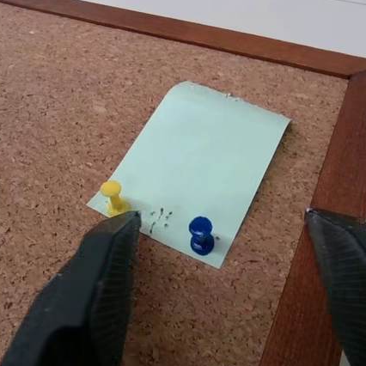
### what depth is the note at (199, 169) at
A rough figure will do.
12 centimetres

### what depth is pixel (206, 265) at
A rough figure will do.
10 centimetres

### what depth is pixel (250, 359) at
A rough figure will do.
9 centimetres

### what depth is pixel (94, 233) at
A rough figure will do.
9 centimetres

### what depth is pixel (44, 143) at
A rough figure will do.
14 centimetres

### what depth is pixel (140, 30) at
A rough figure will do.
19 centimetres

